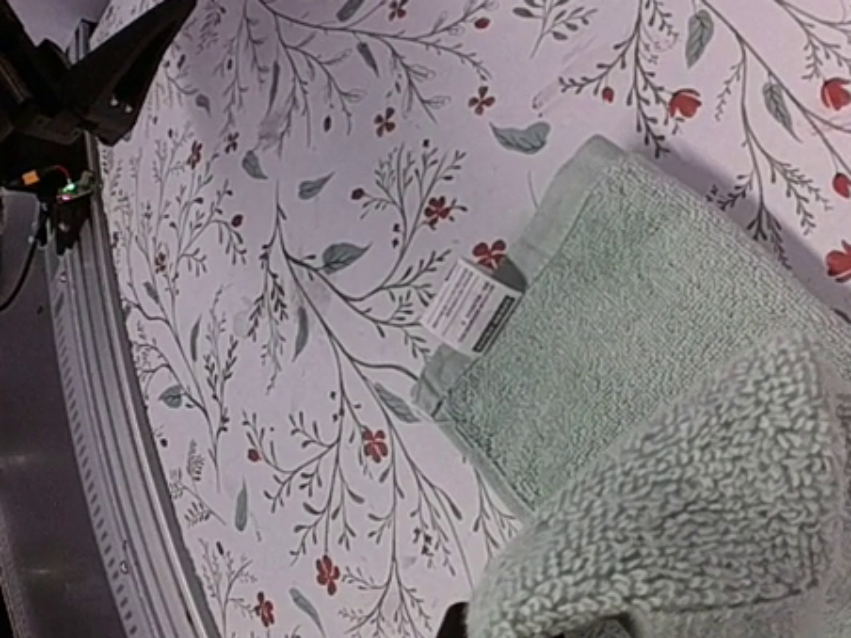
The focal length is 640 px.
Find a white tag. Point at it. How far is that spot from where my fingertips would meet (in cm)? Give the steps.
Where the fingertips would meet: at (501, 627), depth ≈ 9.3 cm
White tag: at (471, 307), depth ≈ 23.8 cm
Forward = object depth - fingertip depth = 23.8 - 9.3 = 14.5 cm
Right of the fingertips ≈ -0.9 cm
Down from the fingertips ≈ -4.9 cm
Total distance = sqrt(forward^2 + right^2 + down^2) = sqrt(14.5^2 + (-0.9)^2 + (-4.9)^2) = 15.3 cm
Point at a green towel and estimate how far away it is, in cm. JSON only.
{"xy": [729, 482], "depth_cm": 8.3}
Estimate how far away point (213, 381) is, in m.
0.34
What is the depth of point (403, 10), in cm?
29.3
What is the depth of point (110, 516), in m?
0.41
